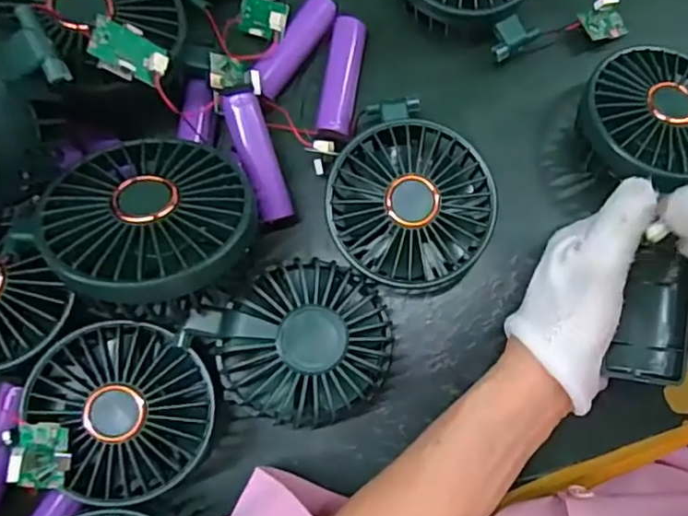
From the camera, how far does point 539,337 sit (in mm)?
263

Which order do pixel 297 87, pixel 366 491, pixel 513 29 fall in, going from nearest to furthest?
pixel 366 491
pixel 513 29
pixel 297 87

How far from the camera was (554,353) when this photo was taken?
0.849 feet

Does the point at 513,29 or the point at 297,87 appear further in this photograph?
the point at 297,87

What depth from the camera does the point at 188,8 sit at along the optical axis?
35.2cm

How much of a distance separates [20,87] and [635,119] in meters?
0.273

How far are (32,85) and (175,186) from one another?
6.3 cm

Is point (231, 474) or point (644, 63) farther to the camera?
point (231, 474)

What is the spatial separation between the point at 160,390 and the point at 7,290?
0.081 metres

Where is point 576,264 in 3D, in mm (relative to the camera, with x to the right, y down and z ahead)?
(109, 3, 265)

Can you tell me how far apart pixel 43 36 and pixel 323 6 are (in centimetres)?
14.3

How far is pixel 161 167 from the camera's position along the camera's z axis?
306mm

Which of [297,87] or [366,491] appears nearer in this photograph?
[366,491]

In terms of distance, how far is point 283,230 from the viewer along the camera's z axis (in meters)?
0.363

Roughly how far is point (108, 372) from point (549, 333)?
0.706 feet

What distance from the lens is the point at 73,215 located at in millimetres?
298

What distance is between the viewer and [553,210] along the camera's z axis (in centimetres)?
34.6

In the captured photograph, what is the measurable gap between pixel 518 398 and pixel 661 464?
0.144 m

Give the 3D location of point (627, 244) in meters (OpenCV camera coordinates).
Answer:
(0.135, -0.006, 0.265)

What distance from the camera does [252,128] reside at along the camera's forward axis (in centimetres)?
33.5

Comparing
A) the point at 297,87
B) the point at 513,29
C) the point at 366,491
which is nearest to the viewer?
the point at 366,491

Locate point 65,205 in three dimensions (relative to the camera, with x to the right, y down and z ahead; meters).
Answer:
(-0.117, -0.022, 0.301)

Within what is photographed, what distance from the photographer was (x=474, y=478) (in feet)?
0.899
